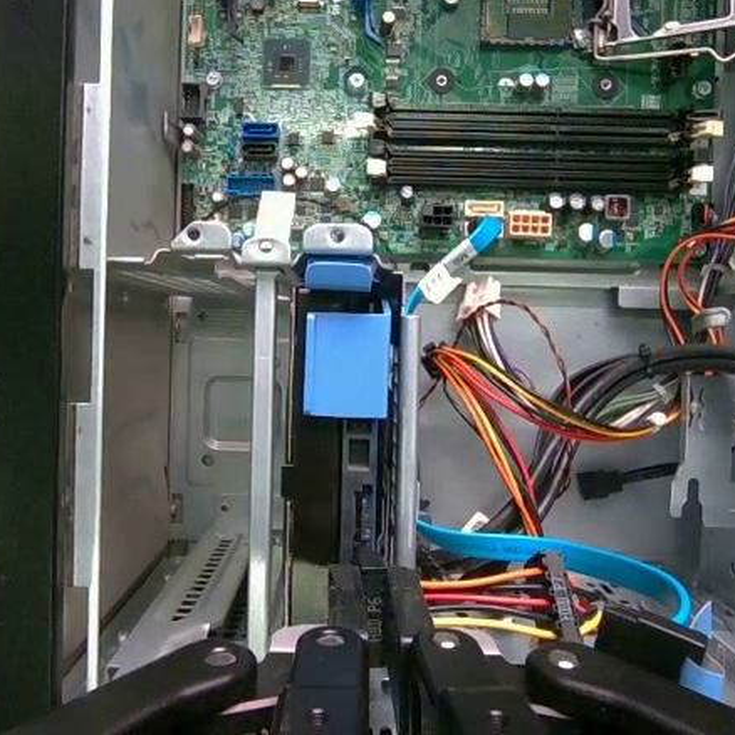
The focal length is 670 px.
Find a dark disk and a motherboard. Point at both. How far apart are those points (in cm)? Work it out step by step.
Dark disk: pixel (442, 79), depth ~ 30.3 cm
Motherboard: pixel (405, 79), depth ~ 30.4 cm
Difference across the image ~ 1.7 cm
Depth difference = 30.4 - 30.3 = 0.1 cm
Total distance = sqrt(difference across the image**2 + depth difference**2) = sqrt(1.7**2 + 0.1**2) = 1.7 cm
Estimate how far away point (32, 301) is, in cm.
15.2
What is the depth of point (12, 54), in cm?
15.1
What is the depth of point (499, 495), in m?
0.32
